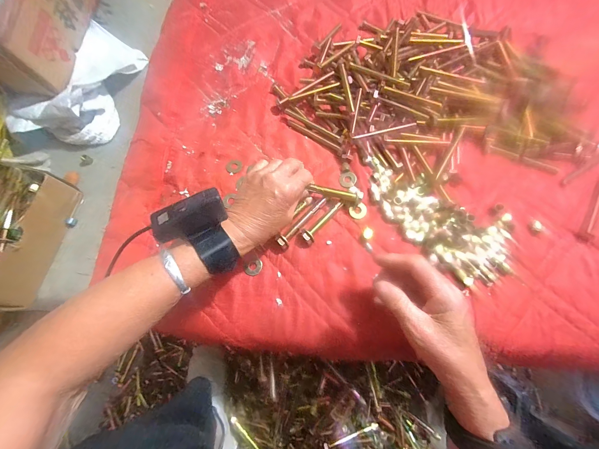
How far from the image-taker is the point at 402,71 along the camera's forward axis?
0.429 metres

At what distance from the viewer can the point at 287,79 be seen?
444mm

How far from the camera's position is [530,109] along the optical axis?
38.9 centimetres

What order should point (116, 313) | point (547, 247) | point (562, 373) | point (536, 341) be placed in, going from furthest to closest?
point (562, 373)
point (547, 247)
point (536, 341)
point (116, 313)

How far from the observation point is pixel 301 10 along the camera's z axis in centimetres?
50.8

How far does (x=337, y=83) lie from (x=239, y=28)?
236 millimetres

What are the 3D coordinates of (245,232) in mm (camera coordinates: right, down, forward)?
(-60, 9, 283)

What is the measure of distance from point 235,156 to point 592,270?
1.618 ft

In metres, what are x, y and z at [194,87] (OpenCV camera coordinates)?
(-0.181, -0.235, 0.441)

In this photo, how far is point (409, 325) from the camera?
0.760 feet

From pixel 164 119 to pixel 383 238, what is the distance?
385 mm

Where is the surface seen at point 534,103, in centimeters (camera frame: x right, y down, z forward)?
(35.6, -18.3, 38.9)

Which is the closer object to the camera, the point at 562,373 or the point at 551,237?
the point at 551,237

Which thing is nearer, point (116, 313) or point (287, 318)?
point (116, 313)

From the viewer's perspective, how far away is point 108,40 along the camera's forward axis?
456 millimetres

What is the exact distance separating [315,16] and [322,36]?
6.1 centimetres

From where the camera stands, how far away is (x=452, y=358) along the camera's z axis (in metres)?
0.216

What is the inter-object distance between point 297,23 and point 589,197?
0.547m

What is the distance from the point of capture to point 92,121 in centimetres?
41.9

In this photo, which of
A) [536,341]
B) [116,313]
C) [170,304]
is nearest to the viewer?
[116,313]

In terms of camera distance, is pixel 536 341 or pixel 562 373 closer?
pixel 536 341

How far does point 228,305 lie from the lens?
1.089 feet

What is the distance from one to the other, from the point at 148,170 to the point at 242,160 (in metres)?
0.141
